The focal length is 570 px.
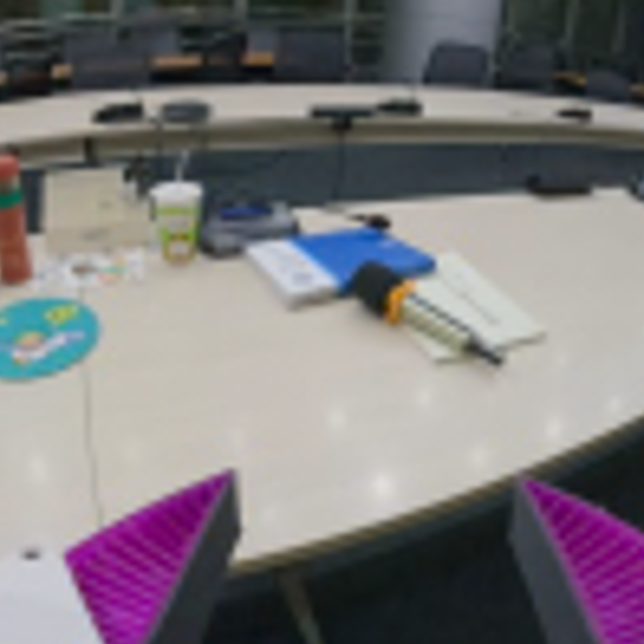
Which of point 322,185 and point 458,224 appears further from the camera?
point 322,185

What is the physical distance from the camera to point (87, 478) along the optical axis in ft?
1.879

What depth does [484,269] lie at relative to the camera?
1078 mm

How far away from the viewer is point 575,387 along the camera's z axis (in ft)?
2.498

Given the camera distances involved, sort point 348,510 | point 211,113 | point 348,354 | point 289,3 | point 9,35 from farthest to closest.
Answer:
point 289,3, point 9,35, point 211,113, point 348,354, point 348,510

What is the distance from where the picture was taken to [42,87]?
2771 millimetres

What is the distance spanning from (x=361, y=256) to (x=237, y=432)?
46.9 centimetres

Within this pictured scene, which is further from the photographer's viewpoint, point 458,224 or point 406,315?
point 458,224

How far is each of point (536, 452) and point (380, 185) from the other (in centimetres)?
319.7

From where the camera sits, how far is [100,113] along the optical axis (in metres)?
2.007

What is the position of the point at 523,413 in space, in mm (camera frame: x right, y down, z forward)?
(263, 124, 714)

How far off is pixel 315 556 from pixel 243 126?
6.080ft

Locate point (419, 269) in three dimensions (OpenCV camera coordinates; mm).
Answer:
(172, -91, 996)

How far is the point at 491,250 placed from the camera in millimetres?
1160

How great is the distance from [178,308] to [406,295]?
1.173 feet

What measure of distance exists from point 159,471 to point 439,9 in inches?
175.40

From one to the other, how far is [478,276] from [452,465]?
1.562 ft

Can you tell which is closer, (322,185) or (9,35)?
(322,185)

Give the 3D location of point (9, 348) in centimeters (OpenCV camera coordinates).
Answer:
(-46.5, 4.7, 75.3)

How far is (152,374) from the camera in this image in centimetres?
74.2

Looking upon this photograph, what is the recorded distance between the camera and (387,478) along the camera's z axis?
2.002 feet

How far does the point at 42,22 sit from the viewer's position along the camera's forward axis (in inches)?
171.57

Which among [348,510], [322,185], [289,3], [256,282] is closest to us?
[348,510]
